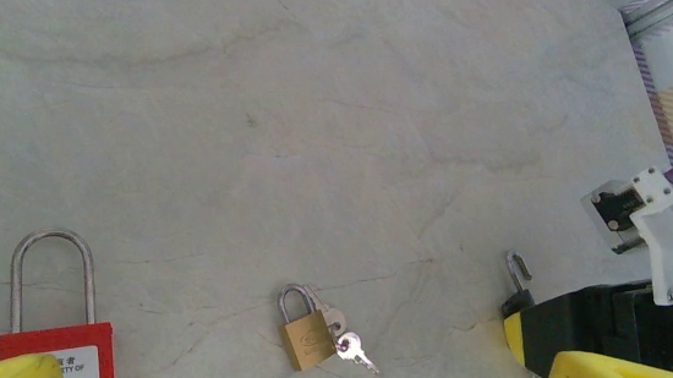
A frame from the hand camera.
(1) Is it wrong to say that the red padlock at (81,349) sits right of the brass padlock at (310,344) from the camera's point of view?
[A] yes
[B] no
Solution: [A] yes
(2) If a tracker's offset is estimated x minus true x (rightward positive), and it put the estimate on the red padlock at (81,349) when the truth was the small key at (350,350), is the offset negative or positive?
[A] negative
[B] positive
Solution: [A] negative
